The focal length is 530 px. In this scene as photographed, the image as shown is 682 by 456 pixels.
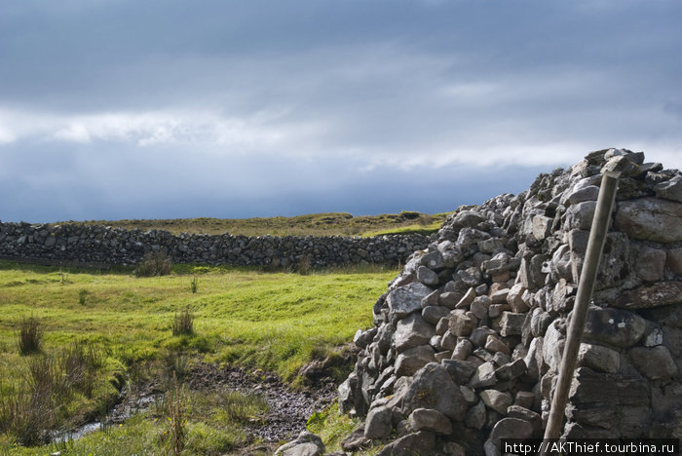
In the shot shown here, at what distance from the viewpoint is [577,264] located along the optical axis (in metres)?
5.54

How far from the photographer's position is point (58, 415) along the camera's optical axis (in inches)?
338

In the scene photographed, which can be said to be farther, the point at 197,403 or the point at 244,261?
the point at 244,261

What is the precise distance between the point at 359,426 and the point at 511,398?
2076mm

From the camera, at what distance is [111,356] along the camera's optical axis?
39.1ft

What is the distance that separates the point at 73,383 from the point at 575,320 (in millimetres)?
8842

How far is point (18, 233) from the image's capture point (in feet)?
91.0

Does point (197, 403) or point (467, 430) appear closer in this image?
point (467, 430)

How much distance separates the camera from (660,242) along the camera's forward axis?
572 cm

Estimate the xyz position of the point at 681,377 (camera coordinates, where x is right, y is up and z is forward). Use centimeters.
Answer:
(345, -152, 538)

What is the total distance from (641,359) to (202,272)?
2232cm

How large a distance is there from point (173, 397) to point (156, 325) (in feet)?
15.9

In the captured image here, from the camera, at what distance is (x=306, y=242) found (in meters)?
28.1

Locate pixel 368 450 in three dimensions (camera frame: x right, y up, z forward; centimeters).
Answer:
(33, -263, 628)

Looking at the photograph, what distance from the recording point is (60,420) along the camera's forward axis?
8516 mm

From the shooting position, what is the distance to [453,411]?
605 centimetres

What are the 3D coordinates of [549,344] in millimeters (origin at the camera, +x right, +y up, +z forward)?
(2238, -1247, 5684)

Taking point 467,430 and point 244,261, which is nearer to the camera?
point 467,430

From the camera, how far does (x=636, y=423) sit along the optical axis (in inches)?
211

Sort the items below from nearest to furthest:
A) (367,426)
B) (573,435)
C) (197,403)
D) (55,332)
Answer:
(573,435)
(367,426)
(197,403)
(55,332)

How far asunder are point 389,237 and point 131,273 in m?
13.2

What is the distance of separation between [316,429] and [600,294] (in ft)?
15.9

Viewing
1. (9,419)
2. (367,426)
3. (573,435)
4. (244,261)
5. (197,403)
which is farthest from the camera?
(244,261)
